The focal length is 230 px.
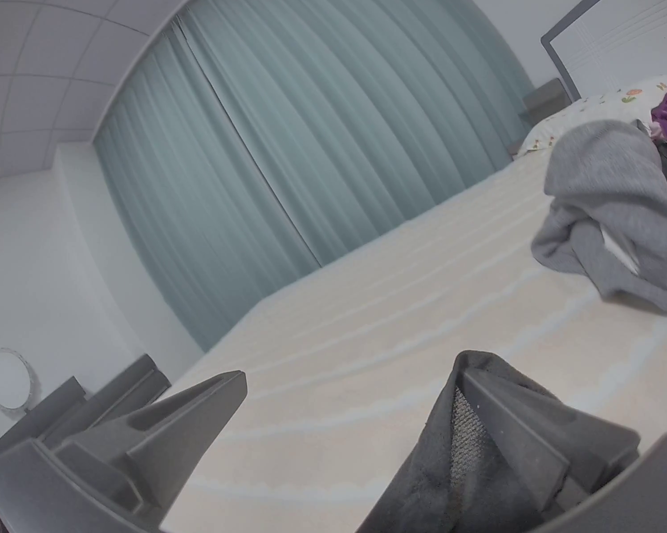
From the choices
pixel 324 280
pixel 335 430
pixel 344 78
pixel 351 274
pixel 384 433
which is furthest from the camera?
pixel 344 78

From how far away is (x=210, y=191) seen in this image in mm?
1487

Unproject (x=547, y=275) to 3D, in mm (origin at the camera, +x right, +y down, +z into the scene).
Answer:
(230, 11, 190)

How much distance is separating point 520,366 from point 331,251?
4.223 ft

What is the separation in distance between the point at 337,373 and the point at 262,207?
1343mm

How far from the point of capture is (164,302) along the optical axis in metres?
1.975

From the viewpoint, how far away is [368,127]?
3.710ft

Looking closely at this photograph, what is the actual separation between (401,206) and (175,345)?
2297 mm

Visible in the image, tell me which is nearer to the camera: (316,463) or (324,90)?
(316,463)

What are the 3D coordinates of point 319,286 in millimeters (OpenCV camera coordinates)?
(-47, 70, 794)

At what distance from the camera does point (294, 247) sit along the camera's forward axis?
1459 mm

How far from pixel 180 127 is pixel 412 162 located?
166.1 centimetres

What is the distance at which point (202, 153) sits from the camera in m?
1.404

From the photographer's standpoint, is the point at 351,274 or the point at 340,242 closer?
the point at 351,274

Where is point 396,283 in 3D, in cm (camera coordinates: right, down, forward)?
(12.0, 3.3, 43.4)

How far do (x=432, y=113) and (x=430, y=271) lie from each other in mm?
1108

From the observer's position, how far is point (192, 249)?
5.586 ft

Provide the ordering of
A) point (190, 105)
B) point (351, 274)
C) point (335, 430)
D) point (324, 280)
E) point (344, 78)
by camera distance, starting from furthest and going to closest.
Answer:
point (190, 105) → point (344, 78) → point (324, 280) → point (351, 274) → point (335, 430)

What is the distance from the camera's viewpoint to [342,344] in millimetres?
342

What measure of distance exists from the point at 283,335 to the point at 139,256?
2231 mm

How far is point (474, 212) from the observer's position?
20.56 inches

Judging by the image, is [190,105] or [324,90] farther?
[190,105]

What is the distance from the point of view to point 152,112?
138.1cm
